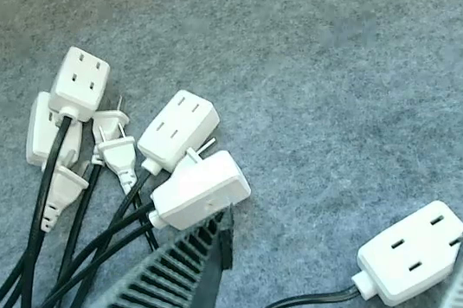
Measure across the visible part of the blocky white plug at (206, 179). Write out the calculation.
Actual size ≈ 5.1 cm
Edge pixels: (155, 205), (237, 164)
Size in pixels = √((237 − 155)² + (205 − 164)²) = 92 px
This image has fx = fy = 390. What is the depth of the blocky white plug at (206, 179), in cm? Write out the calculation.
Depth = focal length × actual size / size in pixels = 390 × 5.1 / 92 = 21.6 cm
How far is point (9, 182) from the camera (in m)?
0.296
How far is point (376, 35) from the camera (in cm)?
30.1
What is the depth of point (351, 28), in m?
0.308
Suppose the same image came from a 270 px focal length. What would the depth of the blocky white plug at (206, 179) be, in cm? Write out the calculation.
Depth = focal length × actual size / size in pixels = 270 × 5.1 / 92 = 15.0 cm
